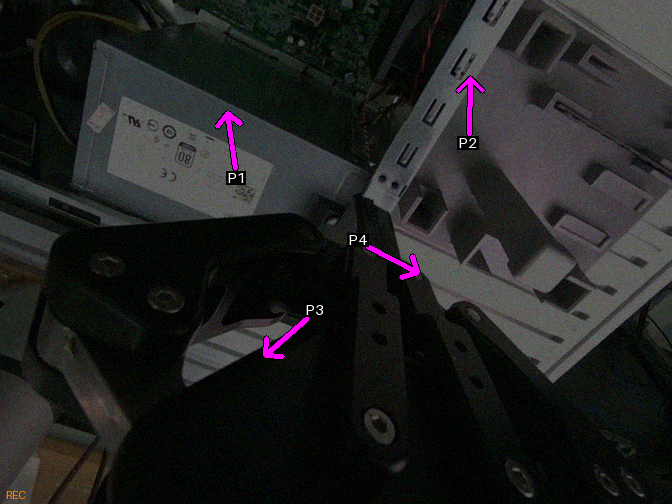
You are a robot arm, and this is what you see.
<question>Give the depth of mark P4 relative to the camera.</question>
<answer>0.131 metres</answer>
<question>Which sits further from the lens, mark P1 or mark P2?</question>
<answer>mark P1</answer>
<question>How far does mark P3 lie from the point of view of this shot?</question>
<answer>0.080 metres</answer>
